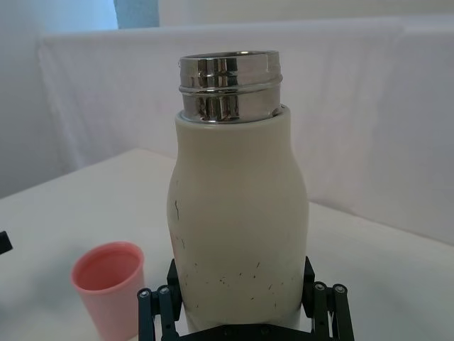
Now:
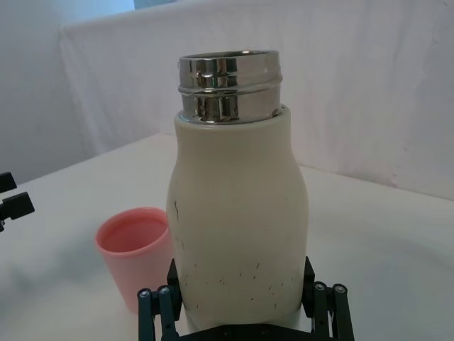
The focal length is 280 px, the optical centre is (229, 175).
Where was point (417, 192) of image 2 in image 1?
[374, 220]
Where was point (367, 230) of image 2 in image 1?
[326, 259]
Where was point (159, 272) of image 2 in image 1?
[132, 307]
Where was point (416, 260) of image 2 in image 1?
[366, 289]
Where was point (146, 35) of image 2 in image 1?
[127, 56]
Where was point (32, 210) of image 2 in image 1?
[10, 248]
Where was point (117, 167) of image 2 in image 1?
[95, 184]
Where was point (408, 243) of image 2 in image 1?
[361, 272]
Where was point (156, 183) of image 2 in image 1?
[133, 204]
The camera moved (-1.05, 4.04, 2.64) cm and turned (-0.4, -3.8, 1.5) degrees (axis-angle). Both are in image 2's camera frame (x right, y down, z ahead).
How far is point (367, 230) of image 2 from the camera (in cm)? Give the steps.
Same point in image 1: (326, 259)
Lens distortion: small
With the camera's turn undone = (326, 259) rotated by (0.4, 3.8, -1.5) degrees = (349, 256)
Parallax in y = 256 - 230 = 26 px
Pixels from centre = 256 - 175 = 81 px
Depth = (focal length · move down - pixels from centre · move ahead) / parallax = (280 · 4.04 - 81 · 2.64) / 26 = (1131.2 - 213.84) / 26 = 917.36 / 26 = 35.3 cm
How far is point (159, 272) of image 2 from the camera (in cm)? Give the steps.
Same point in image 1: (132, 307)
Lens distortion: small
With the camera's turn undone = (132, 307) rotated by (0.4, 3.8, -1.5) degrees = (156, 304)
Parallax in y = 304 - 272 = 32 px
Pixels from centre = 304 - 175 = 129 px
Depth = (focal length · move down - pixels from centre · move ahead) / parallax = (280 · 4.04 - 129 · 2.64) / 32 = (1131.2 - 340.56) / 32 = 790.64 / 32 = 24.7 cm
